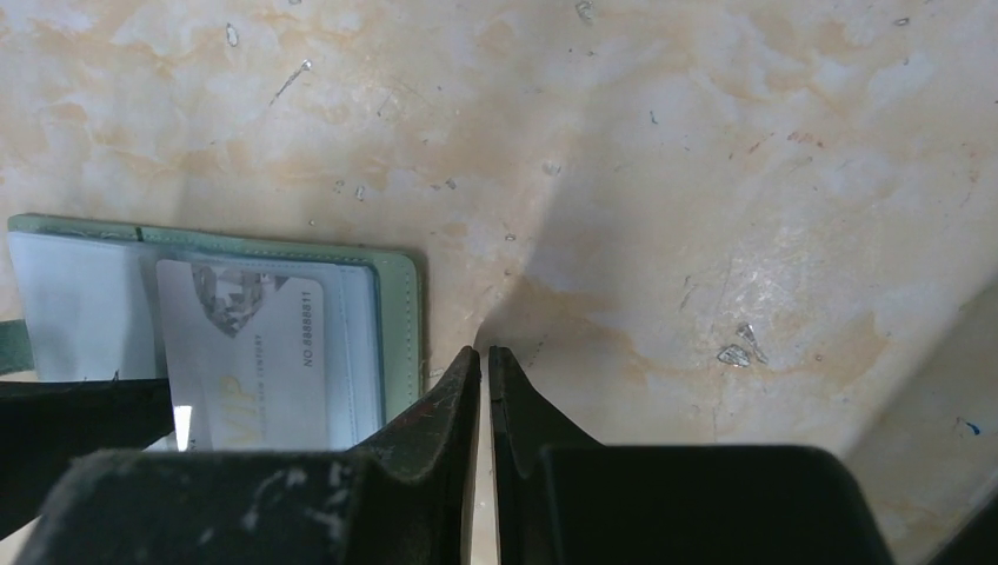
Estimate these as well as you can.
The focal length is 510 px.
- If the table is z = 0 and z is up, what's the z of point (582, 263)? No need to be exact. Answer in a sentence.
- Its height is 0 cm.
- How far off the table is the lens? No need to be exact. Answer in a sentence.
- The camera is at 14 cm.
